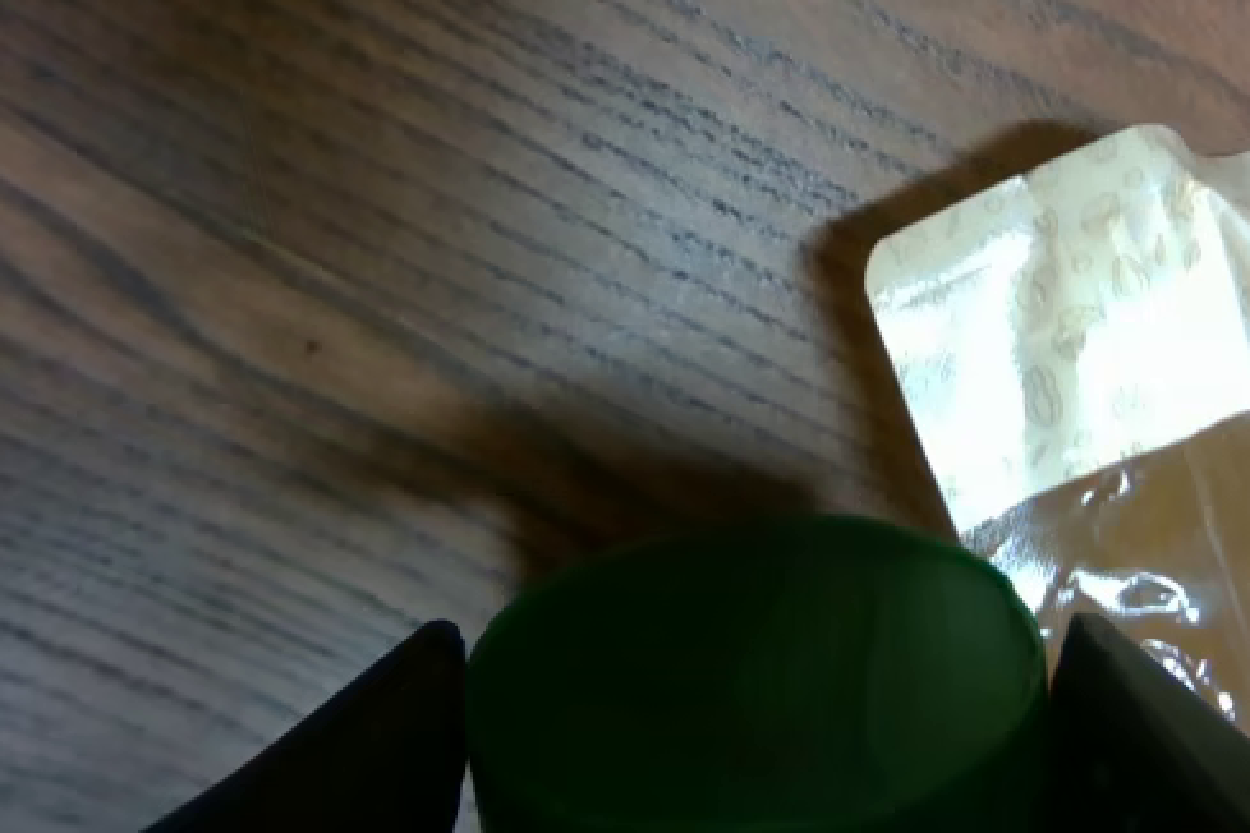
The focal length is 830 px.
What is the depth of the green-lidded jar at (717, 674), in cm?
8.2
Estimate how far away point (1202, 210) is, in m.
0.114
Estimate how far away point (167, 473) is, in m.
0.104
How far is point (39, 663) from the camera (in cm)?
10.5
